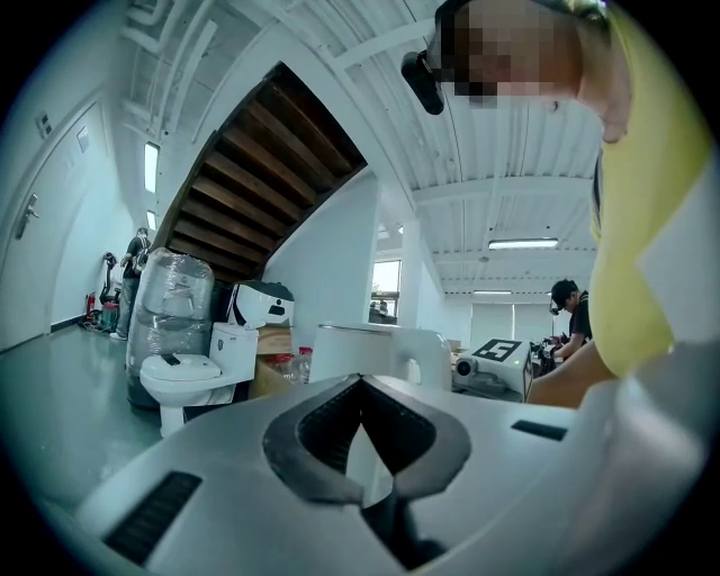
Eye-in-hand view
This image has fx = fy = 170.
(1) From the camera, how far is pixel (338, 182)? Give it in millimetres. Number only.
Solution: 1687
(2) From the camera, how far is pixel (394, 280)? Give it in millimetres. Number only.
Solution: 3896
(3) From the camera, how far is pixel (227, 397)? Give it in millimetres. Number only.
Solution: 863
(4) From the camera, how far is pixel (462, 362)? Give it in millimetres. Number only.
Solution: 191
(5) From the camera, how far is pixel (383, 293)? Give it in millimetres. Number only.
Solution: 3973
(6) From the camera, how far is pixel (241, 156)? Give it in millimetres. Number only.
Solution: 1150
